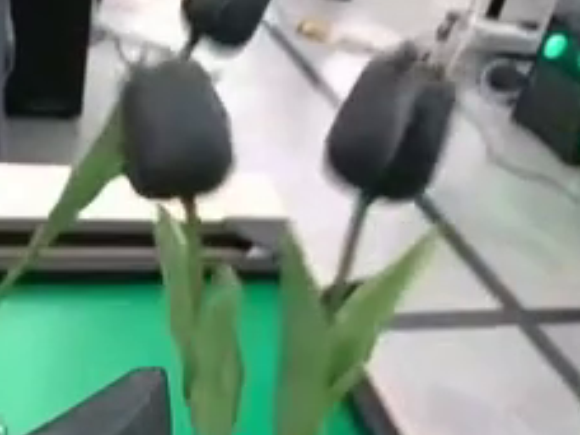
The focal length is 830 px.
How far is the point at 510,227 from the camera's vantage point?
8.908 ft

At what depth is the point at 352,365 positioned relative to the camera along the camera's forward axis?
0.850ft

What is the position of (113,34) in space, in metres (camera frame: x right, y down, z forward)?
(-0.672, -0.691, 3.179)

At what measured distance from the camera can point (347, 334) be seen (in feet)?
0.833

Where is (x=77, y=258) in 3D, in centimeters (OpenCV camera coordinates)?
(-16.8, 3.3, 65.4)

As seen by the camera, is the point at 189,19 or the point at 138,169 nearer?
the point at 138,169

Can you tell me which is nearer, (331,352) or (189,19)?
(331,352)

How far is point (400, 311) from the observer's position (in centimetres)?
217.2

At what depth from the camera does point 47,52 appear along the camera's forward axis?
245.9cm

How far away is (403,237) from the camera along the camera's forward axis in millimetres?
2506

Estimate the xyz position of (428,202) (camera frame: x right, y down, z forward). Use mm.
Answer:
(458, -48, 2744)

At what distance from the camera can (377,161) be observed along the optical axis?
24.4 centimetres

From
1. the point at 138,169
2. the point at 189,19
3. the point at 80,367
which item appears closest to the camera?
the point at 138,169

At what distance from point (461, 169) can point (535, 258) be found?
0.548 meters

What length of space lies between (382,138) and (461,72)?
12.259ft

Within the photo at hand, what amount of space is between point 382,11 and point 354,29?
16.87 inches

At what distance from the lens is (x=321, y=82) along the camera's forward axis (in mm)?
3378

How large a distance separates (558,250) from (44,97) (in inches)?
66.48

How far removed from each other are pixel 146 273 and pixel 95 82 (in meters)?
2.356

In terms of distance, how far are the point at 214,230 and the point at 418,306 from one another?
61.62 inches

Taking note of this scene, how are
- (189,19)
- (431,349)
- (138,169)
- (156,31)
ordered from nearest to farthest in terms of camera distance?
(138,169) → (189,19) → (431,349) → (156,31)

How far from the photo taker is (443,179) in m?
2.923

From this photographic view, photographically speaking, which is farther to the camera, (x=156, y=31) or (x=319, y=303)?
(x=156, y=31)
